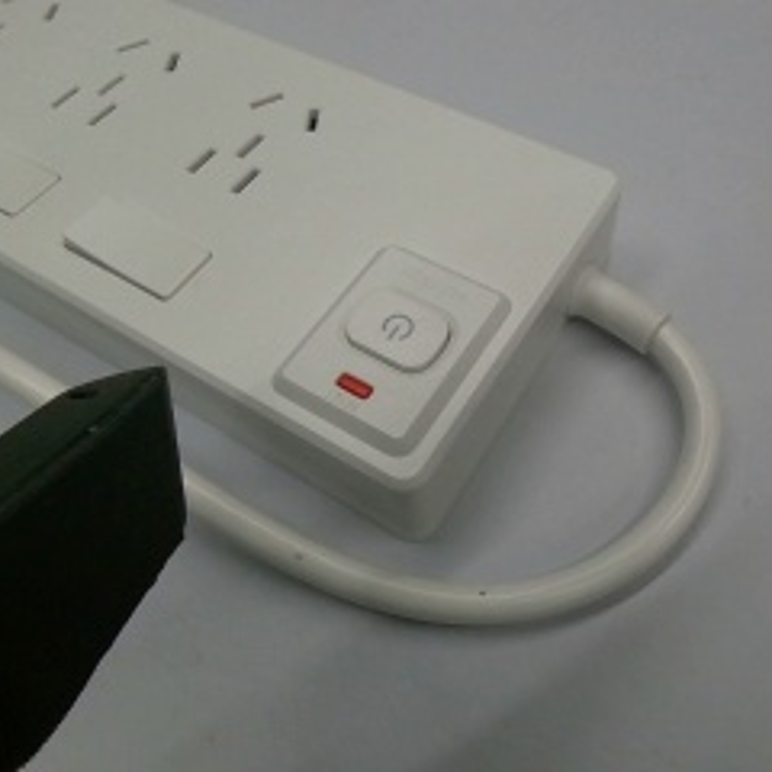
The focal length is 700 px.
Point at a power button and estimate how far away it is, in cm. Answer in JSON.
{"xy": [397, 329], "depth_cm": 12.5}
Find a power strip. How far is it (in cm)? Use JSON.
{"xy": [275, 229], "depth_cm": 14.2}
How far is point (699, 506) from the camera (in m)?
0.129
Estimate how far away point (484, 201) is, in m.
0.144
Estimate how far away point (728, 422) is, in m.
0.144
